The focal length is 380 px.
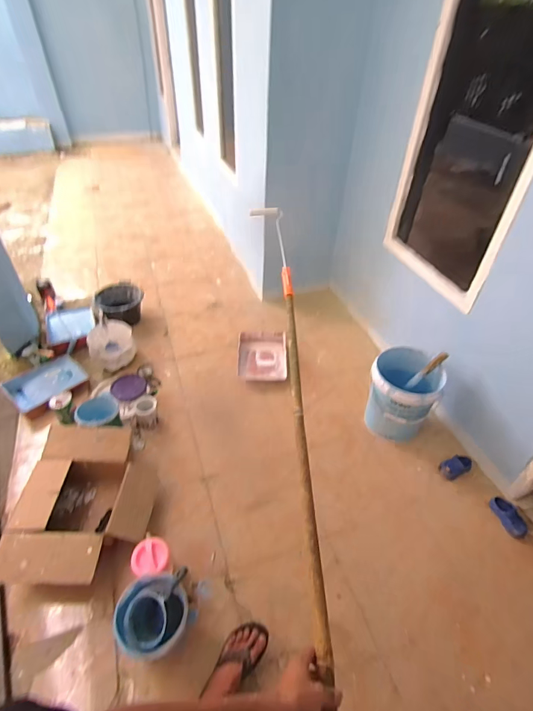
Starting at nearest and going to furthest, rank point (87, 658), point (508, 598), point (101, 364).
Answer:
point (87, 658) < point (508, 598) < point (101, 364)

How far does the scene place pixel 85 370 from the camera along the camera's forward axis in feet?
6.971

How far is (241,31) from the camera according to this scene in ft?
7.088

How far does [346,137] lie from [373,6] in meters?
0.577

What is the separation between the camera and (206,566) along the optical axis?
4.693 ft

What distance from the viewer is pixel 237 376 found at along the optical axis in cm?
215.5

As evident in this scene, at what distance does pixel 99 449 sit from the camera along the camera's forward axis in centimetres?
162.4

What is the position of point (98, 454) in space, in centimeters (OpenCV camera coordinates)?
(-71.6, 42.0, 161.9)

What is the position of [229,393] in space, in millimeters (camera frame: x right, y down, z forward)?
(-203, 209, 2067)

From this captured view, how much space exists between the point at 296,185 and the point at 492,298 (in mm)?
1317

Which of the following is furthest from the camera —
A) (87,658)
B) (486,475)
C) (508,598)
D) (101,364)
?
(101,364)

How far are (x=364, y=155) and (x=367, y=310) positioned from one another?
97.4cm

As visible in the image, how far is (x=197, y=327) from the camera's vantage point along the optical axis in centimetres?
254.3

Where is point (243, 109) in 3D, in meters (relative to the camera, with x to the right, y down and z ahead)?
(-0.147, -1.576, 2.438)

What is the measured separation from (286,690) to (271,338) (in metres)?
1.916

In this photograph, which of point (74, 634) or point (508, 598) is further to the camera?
point (508, 598)

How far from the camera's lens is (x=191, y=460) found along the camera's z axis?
1.776 m

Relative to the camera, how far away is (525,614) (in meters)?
1.356

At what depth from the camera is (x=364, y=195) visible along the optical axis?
8.116ft

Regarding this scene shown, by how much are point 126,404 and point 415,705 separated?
1.675 meters

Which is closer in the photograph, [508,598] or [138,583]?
[138,583]

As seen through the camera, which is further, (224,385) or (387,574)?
(224,385)

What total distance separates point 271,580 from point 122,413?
3.474 ft
